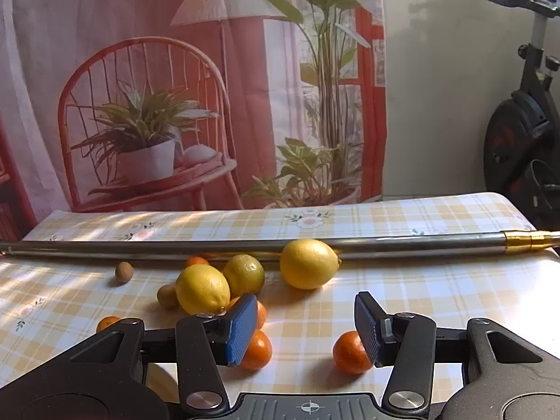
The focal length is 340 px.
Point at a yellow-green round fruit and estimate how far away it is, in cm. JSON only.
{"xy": [310, 263], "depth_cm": 35.6}
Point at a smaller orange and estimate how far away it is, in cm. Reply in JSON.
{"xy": [348, 353], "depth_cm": 26.8}
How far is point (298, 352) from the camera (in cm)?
30.7
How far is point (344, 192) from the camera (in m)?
1.07
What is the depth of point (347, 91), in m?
0.93
